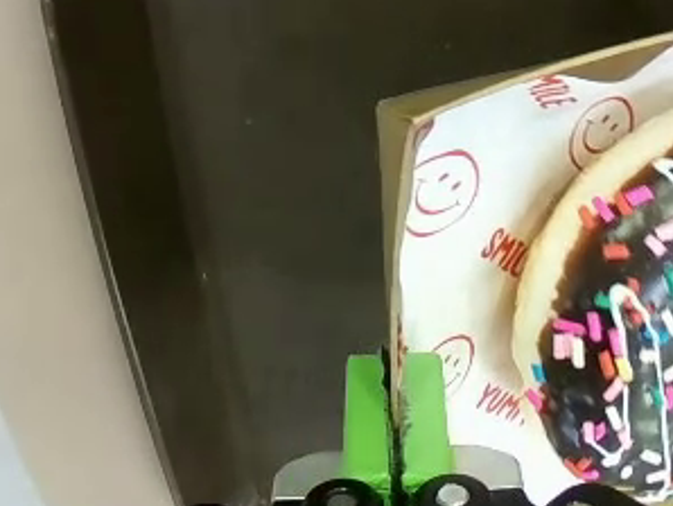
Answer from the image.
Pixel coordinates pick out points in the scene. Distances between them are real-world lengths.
**Tell me how far it is between the spot at (339, 382) and the spot at (380, 233).**
About 5.7 centimetres.

**Which lies at a shorter distance from the camera: the spot at (258, 166) or the spot at (468, 190)?**
The spot at (468, 190).

**Could you check which is nearer to the camera, the spot at (147, 491) or the spot at (254, 57)?**
The spot at (254, 57).

**Which is closest to the camera between the spot at (339, 382) and the spot at (290, 91)?**
The spot at (290, 91).

**Has the spot at (380, 233) got more than 47 centimetres of space between it and the camera? True or false?**
False.

**Next, the distance between the spot at (147, 491) and the spot at (468, 190).**
About 20.0 centimetres.

